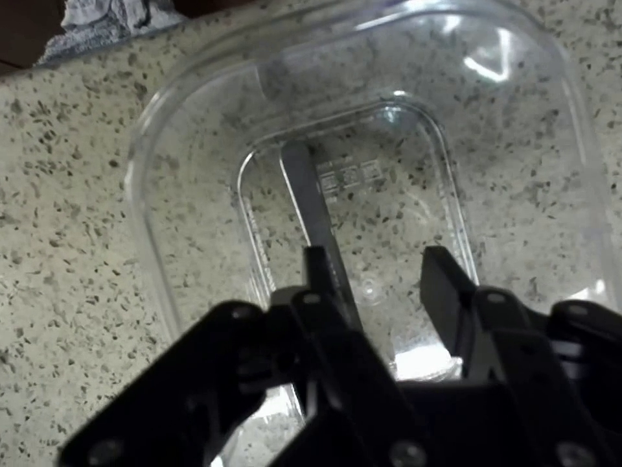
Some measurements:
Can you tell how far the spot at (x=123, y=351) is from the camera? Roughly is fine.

I'd estimate 22 cm.

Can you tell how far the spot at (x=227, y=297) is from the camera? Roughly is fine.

I'd estimate 22 cm.

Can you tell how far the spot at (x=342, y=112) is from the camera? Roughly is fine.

I'd estimate 21 cm.

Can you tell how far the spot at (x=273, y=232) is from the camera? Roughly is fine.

I'd estimate 21 cm.

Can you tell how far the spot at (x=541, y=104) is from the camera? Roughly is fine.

I'd estimate 21 cm.

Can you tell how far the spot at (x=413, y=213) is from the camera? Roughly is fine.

I'd estimate 21 cm.

